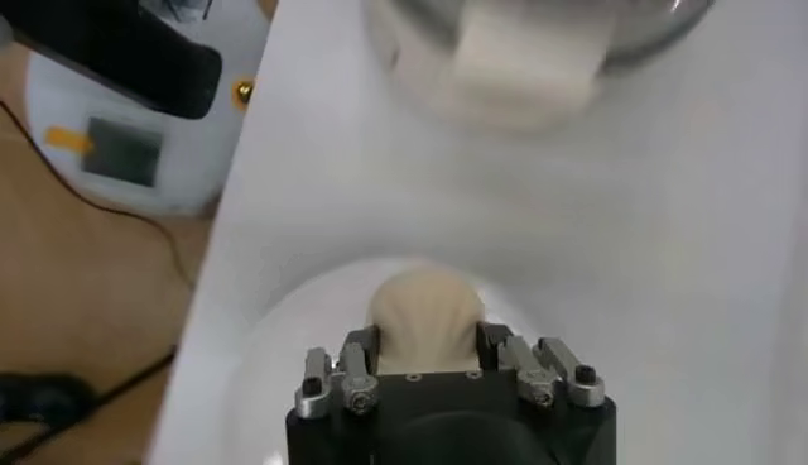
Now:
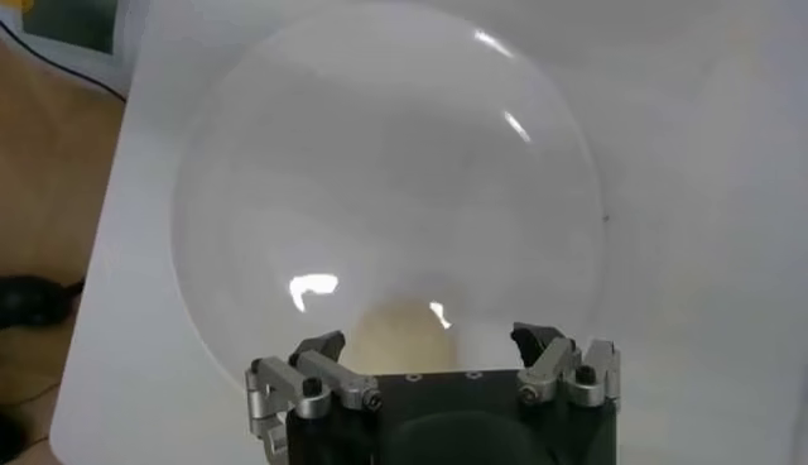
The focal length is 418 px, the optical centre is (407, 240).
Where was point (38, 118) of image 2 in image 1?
[81, 227]
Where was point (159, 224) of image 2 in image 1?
[203, 424]
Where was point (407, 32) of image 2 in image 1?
[401, 272]
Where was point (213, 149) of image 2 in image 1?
[249, 368]
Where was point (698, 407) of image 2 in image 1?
out of view
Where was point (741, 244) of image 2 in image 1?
[681, 429]
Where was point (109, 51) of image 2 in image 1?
[150, 184]
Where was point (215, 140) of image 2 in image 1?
[250, 361]
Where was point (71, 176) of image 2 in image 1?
[104, 279]
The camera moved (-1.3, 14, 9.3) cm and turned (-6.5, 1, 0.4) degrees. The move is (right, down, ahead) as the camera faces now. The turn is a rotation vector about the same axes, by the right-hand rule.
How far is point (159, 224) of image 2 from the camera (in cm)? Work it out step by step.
In image 1: (203, 424)
Lens distortion: small
With the camera's turn undone = (203, 424) rotated by (6.5, -1, -0.4) degrees = (204, 373)
Shift in y = 373 − 224 = 149 px
Pixels from centre = 373 − 240 = 133 px
Depth = (focal length × move down − pixels from centre × move ahead) / shift = (418 × 14 − 133 × 9.3) / 149 = (5852 − 1236.9) / 149 = 4615.1 / 149 = 31.0 cm
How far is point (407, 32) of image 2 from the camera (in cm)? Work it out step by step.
In image 1: (401, 272)
Lens distortion: small
With the camera's turn undone = (401, 272) rotated by (6.5, -1, -0.4) degrees = (394, 225)
Shift in y = 225 − 32 = 193 px
Pixels from centre = 225 − 240 = -15 px
Depth = (focal length × move down − pixels from centre × move ahead) / shift = (418 × 14 − (-15) × 9.3) / 193 = (5852 − (-139.5)) / 193 = 5991.5 / 193 = 31.0 cm
